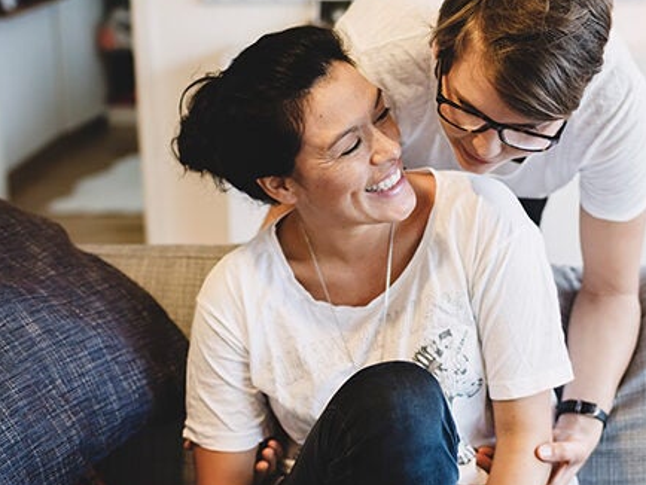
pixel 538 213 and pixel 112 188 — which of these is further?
pixel 112 188

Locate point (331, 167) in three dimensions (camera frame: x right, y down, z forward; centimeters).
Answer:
(1, -9, 137)

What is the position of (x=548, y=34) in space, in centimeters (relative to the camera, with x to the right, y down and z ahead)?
(24, -22, 124)

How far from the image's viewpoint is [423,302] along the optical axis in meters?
1.44

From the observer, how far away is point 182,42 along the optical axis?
3.53 metres

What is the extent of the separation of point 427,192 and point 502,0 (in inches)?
12.2

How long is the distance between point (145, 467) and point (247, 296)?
344 mm

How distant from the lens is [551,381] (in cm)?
141

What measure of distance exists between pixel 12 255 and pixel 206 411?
365 mm

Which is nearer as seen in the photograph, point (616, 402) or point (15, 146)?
point (616, 402)

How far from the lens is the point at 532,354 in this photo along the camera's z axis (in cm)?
141

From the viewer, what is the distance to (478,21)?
1.28m

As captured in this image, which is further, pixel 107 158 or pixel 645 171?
pixel 107 158

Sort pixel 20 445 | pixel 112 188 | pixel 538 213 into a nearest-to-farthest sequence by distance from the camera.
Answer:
pixel 20 445
pixel 538 213
pixel 112 188

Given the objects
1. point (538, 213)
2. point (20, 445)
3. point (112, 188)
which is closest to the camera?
point (20, 445)

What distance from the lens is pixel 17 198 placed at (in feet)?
15.9

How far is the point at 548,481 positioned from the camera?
4.87 feet

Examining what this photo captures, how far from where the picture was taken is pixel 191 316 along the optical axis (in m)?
1.71

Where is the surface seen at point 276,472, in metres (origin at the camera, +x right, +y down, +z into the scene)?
(-0.06, 0.29, 1.50)

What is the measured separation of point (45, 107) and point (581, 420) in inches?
171

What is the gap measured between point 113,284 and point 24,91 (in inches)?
148

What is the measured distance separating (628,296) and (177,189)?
87.5 inches

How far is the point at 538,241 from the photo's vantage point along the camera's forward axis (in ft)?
4.78
